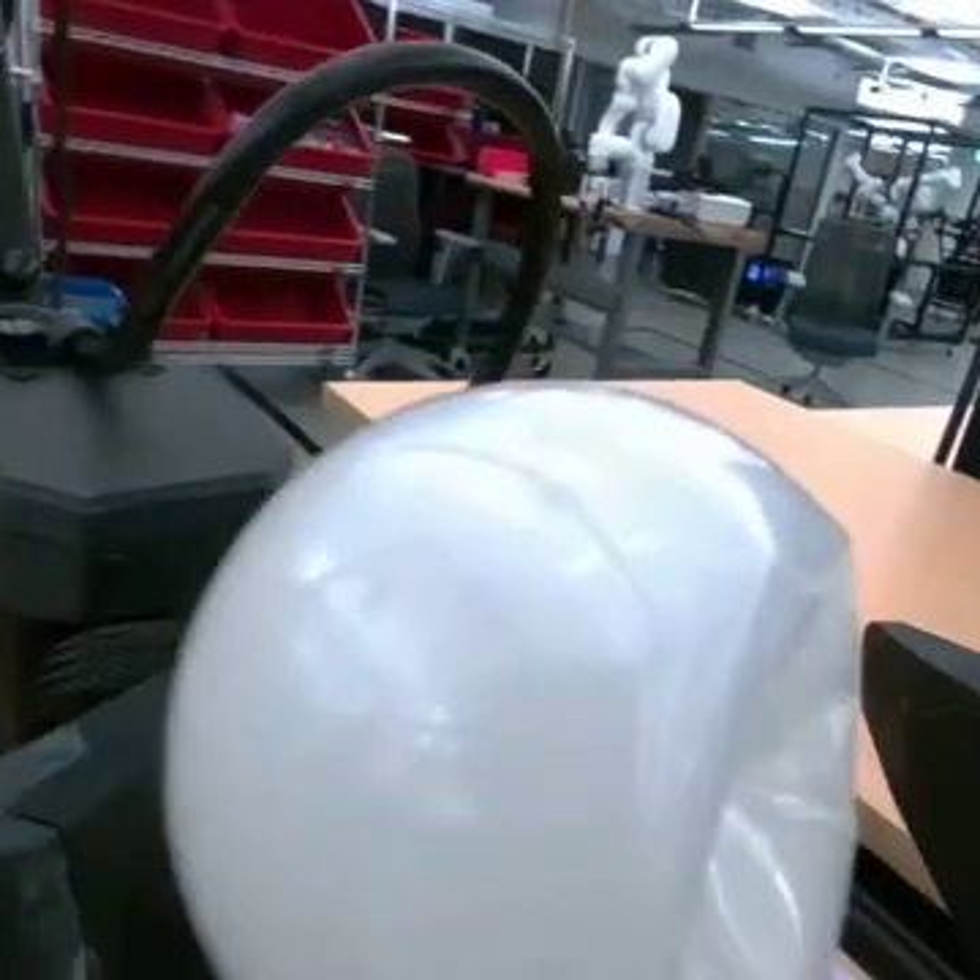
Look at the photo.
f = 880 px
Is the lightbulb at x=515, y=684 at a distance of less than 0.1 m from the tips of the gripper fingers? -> Yes.
